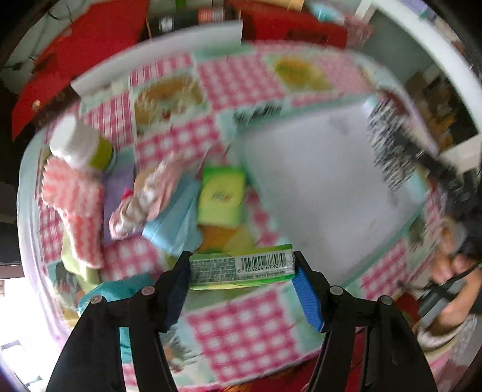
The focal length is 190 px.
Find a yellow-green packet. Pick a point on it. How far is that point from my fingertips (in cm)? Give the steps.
Where the fingertips would meet: pixel (239, 255), depth ≈ 13.1 cm
Yellow-green packet: pixel (261, 266), depth ≈ 10.2 cm
Ahead = object depth - fingertip depth = 10.2 - 13.1 = -2.9 cm
Right of the fingertips ≈ 1.3 cm
Down from the fingertips ≈ -0.1 cm
Straight-line distance = √(ahead² + right² + down²) = √((-2.9)² + 1.3² + (-0.1)²) = 3.2 cm
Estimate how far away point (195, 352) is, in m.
0.176
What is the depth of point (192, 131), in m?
0.228
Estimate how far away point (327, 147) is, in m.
0.236
